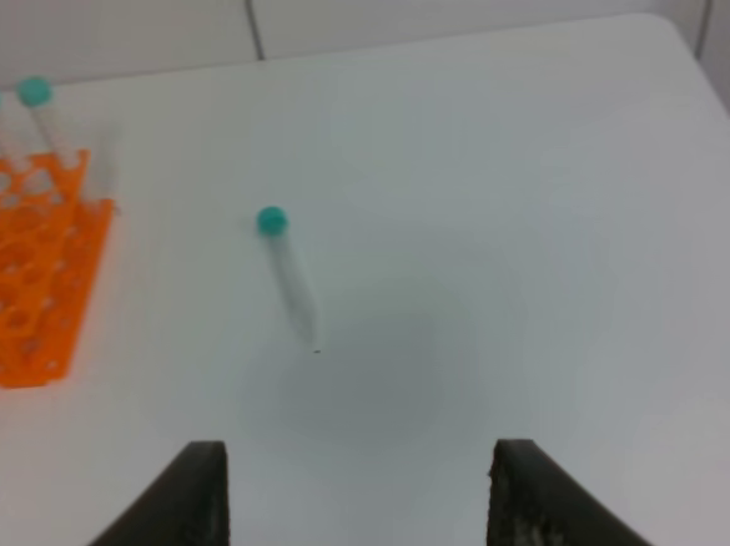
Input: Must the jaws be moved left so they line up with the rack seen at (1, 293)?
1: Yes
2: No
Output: 1
